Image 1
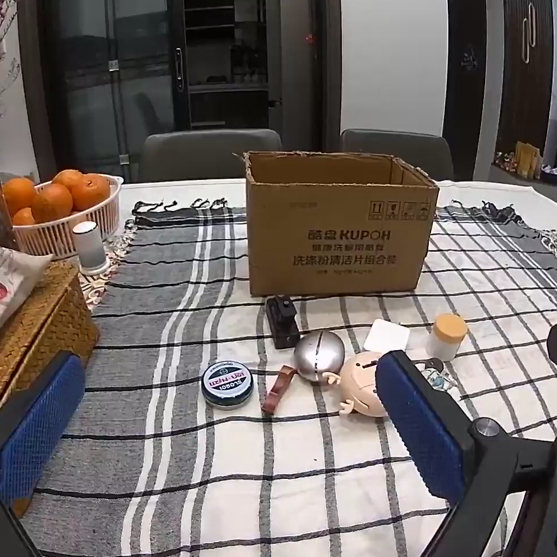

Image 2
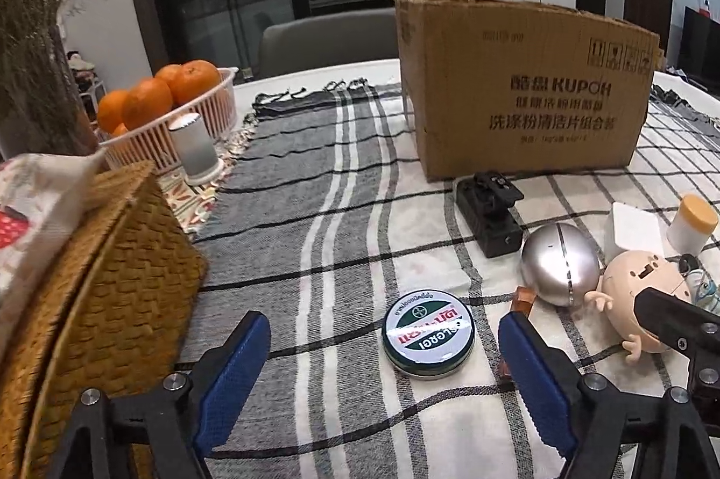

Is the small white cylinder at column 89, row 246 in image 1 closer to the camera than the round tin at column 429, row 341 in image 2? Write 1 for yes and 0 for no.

0

